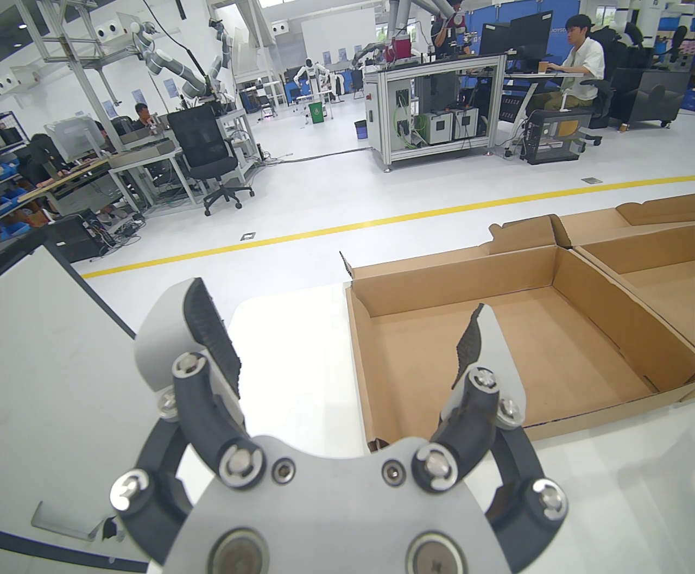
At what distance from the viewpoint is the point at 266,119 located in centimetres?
568.8

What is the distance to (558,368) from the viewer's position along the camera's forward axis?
0.953 ft

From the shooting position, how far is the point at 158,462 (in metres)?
0.068

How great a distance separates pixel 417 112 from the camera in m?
2.851

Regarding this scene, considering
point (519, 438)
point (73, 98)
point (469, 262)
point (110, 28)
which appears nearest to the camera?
point (519, 438)

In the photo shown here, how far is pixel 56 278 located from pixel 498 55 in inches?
135.71

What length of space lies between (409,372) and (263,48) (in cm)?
709.5

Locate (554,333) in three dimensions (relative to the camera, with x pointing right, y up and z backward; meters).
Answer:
(0.282, -0.056, -0.326)

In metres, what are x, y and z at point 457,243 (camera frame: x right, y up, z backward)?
(0.781, 0.305, -1.681)

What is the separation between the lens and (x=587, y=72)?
2.057 meters

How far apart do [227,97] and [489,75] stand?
3220 mm

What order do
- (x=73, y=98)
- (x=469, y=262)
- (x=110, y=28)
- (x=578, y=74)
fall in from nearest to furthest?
(x=469, y=262), (x=578, y=74), (x=110, y=28), (x=73, y=98)

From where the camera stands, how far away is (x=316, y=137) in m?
4.412

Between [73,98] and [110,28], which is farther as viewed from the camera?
[73,98]

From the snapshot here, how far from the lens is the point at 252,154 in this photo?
376.6 centimetres

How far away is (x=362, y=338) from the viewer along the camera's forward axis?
1.018ft

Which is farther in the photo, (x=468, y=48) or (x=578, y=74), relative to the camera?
(x=468, y=48)

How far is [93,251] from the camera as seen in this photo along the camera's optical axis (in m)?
2.584

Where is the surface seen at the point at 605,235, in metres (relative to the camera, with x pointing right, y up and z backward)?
(0.400, 0.083, -0.362)

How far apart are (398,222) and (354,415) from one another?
1.885m

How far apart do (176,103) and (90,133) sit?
3.821 feet

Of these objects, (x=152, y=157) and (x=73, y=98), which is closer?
(x=152, y=157)

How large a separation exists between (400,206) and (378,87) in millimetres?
1267
